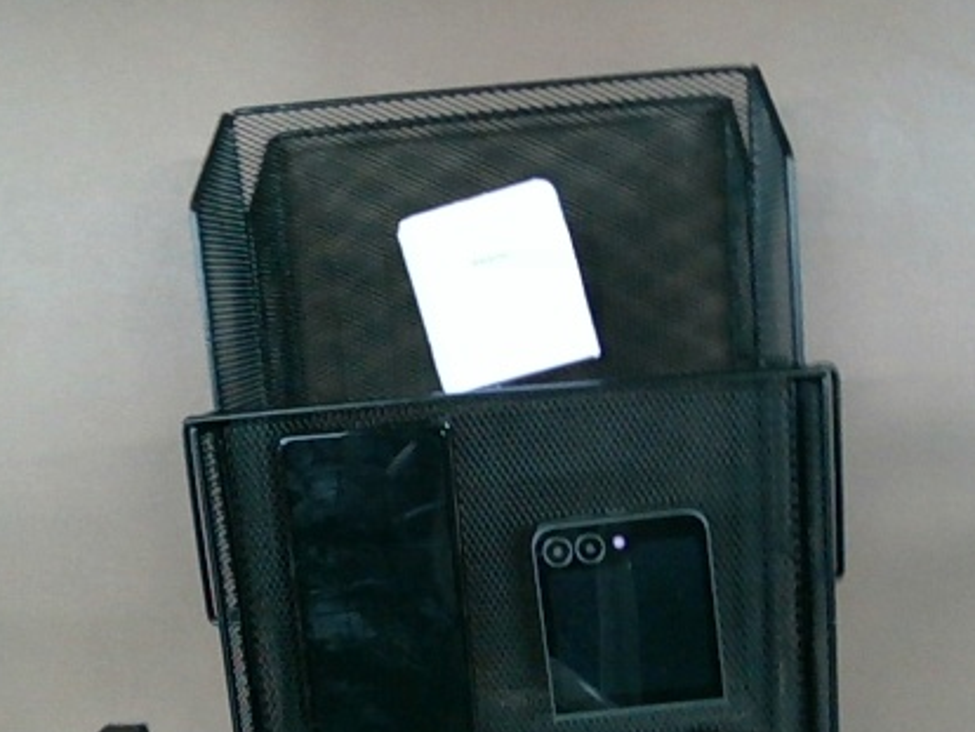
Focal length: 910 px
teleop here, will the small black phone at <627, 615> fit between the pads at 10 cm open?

Yep.

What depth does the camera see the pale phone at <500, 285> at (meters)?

0.413 m.

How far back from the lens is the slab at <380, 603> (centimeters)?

38.0 cm.

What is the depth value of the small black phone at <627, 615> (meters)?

0.371 m.

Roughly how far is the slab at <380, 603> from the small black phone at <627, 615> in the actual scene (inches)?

4.0 in.

